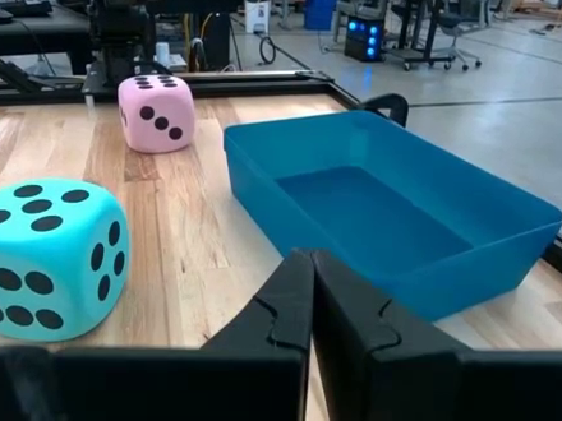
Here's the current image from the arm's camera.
If a sensor reports each object's distance from the lens in meters, which reading would be higher, the turquoise die @ x=41, y=240 or the pink die @ x=157, y=110?
1: the turquoise die 2: the pink die
Answer: 2
Would the camera flash's light be stronger by the time it reached the pink die @ x=157, y=110 than at the turquoise die @ x=41, y=240?
1: no 2: yes
Answer: 1
If you ran np.fliplr on the photo, which side would the turquoise die @ x=41, y=240 appear on, left or right?
1: right 2: left
Answer: 1
